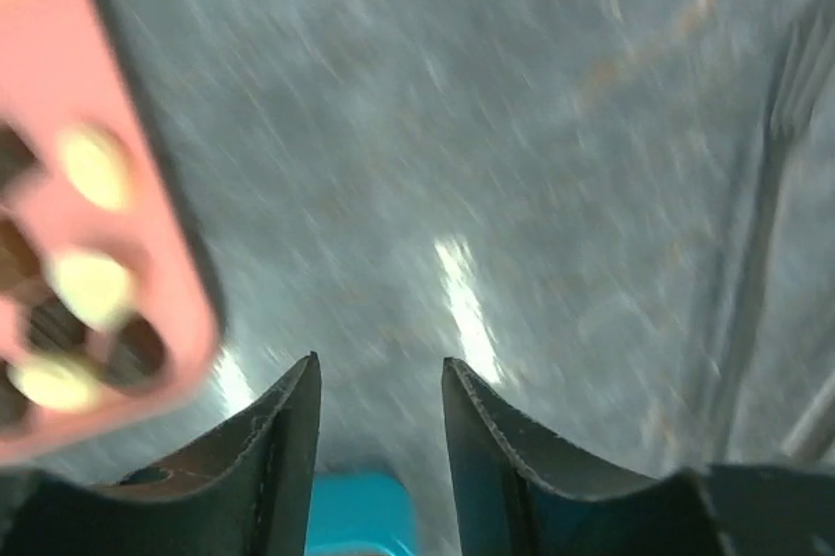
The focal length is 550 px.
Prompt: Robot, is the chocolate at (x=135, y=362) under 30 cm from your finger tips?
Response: Yes

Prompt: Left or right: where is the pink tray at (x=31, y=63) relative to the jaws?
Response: Left

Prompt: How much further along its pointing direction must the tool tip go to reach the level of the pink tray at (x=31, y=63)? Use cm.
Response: 15.0 cm

